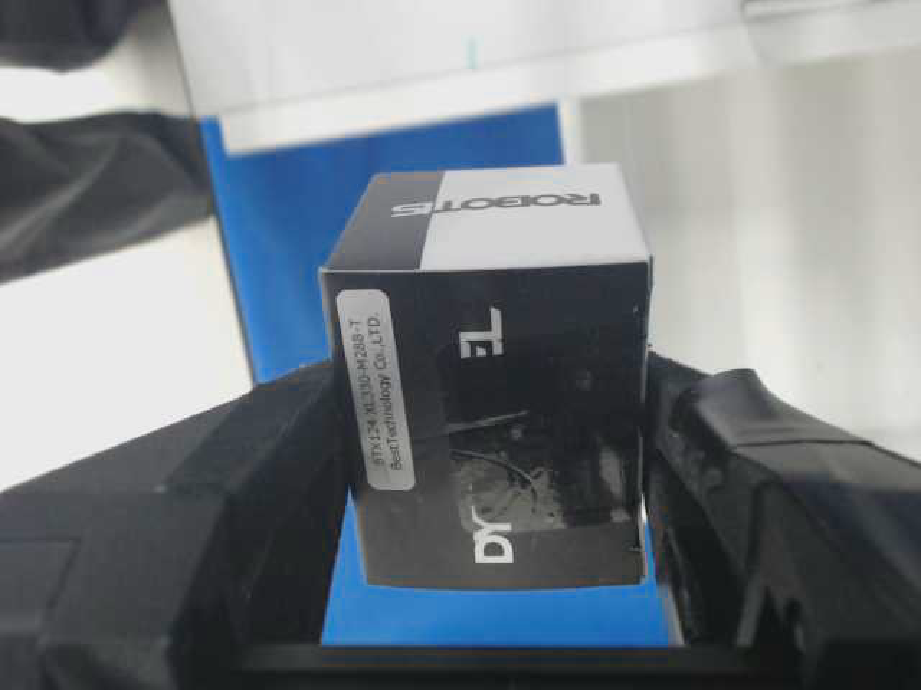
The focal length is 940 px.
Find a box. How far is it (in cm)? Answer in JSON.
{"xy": [487, 291], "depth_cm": 12.8}
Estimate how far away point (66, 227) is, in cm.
98.2
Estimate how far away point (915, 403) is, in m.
0.417
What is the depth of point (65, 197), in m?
0.952
